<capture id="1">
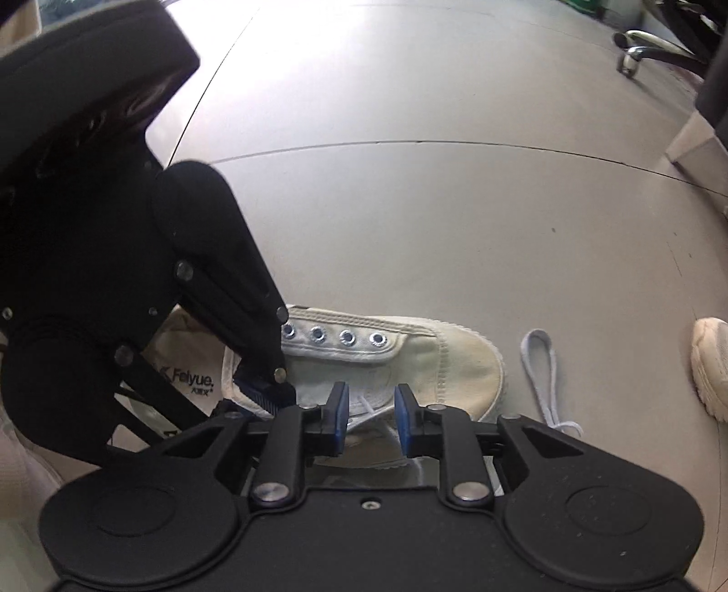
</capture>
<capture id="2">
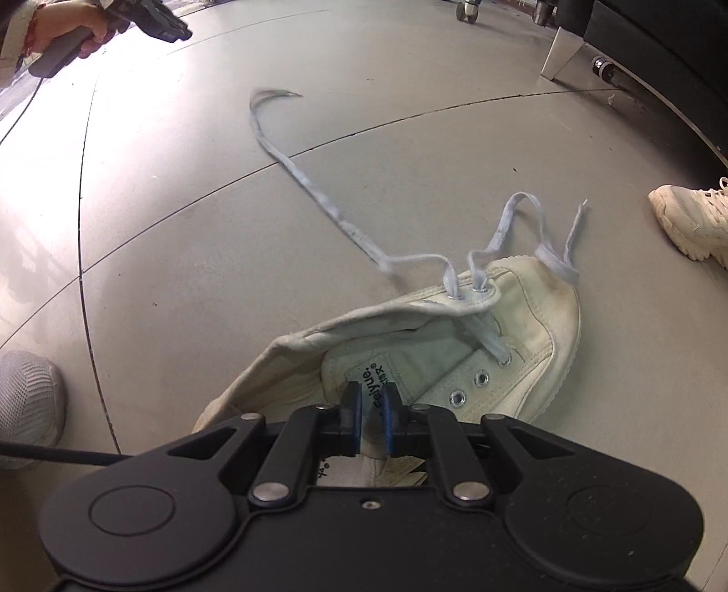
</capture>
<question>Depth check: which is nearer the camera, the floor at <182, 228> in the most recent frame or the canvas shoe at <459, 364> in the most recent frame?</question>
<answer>canvas shoe</answer>
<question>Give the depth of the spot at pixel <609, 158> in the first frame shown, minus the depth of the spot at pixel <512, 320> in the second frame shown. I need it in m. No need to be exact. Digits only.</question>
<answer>0.17</answer>
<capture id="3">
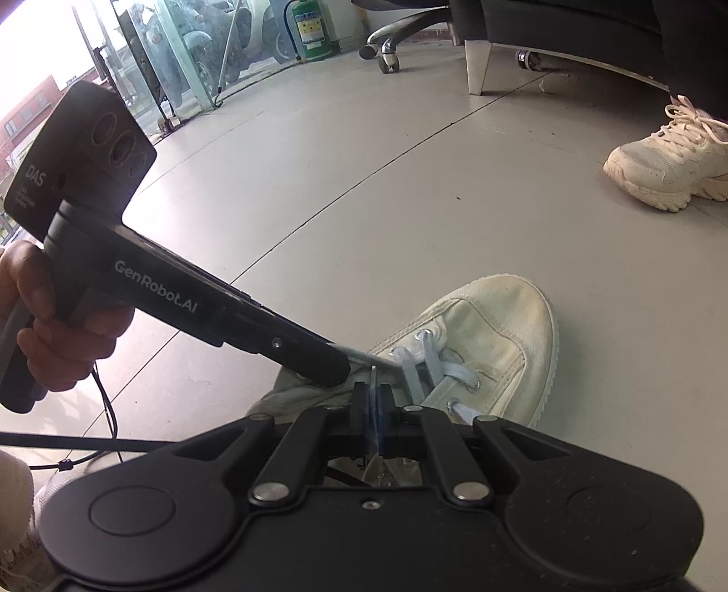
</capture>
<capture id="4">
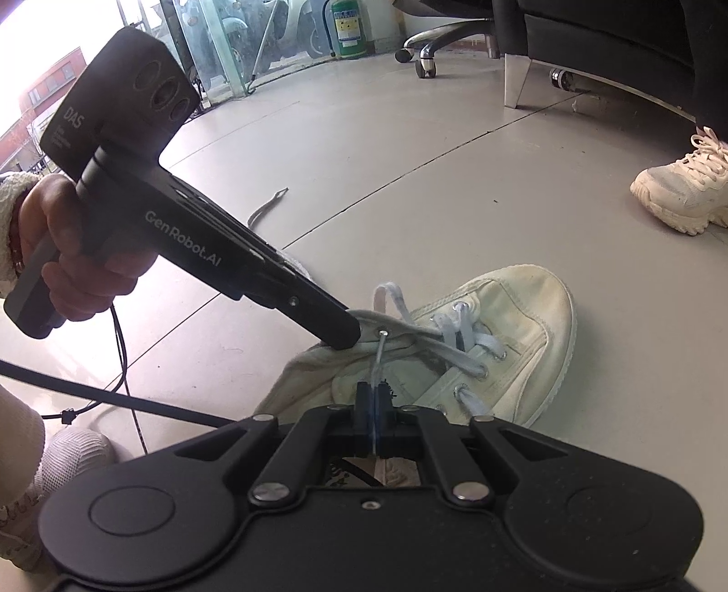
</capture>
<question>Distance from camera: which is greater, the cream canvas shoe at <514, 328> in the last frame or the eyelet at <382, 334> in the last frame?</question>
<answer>cream canvas shoe</answer>
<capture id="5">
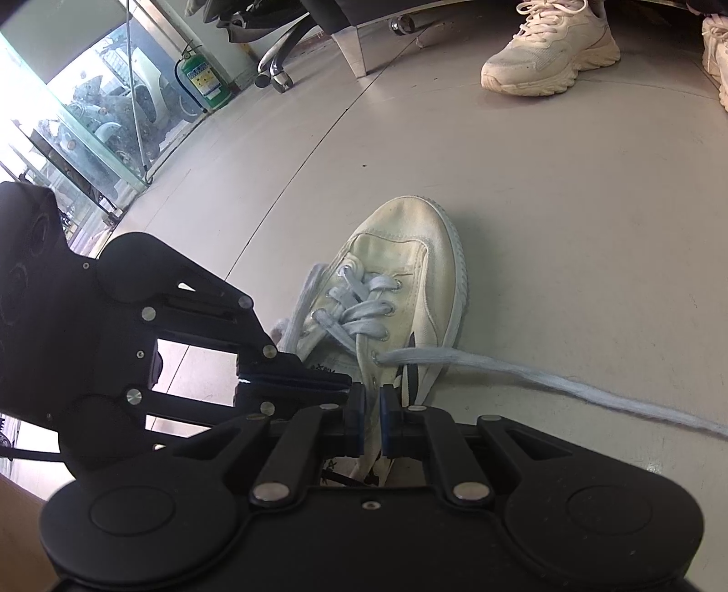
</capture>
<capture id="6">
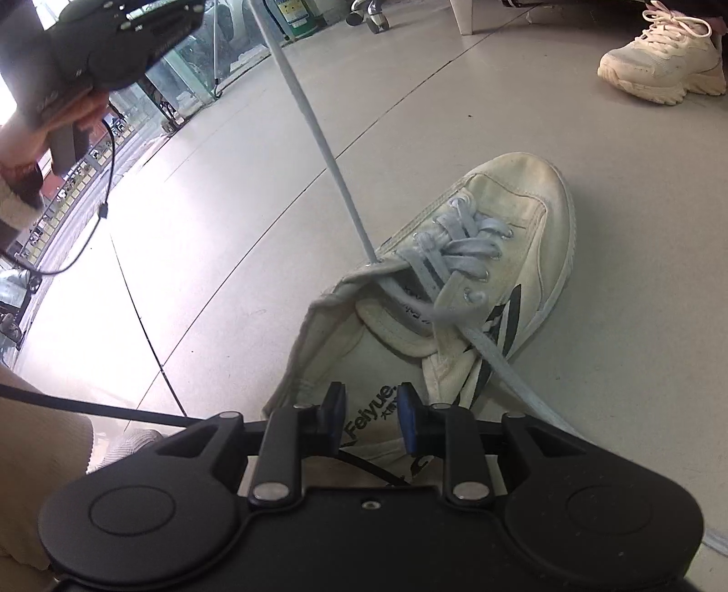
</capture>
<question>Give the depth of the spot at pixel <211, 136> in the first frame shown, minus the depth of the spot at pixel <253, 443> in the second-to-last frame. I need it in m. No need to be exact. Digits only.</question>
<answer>0.27</answer>
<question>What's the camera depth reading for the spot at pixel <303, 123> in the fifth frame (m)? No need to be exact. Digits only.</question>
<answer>0.55</answer>
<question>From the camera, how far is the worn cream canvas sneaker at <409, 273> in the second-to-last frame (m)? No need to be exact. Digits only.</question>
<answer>0.21</answer>
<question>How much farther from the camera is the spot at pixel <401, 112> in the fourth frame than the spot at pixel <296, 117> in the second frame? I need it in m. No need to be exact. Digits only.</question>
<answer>0.26</answer>
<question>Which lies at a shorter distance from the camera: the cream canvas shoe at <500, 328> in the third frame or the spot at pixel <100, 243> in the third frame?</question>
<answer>spot at pixel <100, 243> in the third frame</answer>
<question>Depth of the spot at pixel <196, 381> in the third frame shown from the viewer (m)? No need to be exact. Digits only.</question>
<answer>0.26</answer>
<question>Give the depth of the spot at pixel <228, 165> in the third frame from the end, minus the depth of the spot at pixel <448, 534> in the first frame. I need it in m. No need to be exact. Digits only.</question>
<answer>0.53</answer>
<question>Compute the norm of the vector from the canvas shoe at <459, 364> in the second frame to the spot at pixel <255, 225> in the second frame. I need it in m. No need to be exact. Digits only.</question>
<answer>0.18</answer>
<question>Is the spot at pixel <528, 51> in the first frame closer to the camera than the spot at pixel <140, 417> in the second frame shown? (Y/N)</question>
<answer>N</answer>
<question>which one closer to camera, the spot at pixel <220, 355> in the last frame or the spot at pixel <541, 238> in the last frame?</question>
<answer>spot at pixel <541, 238> in the last frame</answer>
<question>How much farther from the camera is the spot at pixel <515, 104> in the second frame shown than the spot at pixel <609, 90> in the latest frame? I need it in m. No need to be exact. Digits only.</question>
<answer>0.11</answer>
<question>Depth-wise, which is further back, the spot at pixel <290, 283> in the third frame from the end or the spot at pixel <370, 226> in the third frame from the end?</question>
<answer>spot at pixel <370, 226> in the third frame from the end</answer>
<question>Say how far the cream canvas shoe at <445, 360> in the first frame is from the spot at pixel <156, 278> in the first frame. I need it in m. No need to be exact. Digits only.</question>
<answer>0.14</answer>
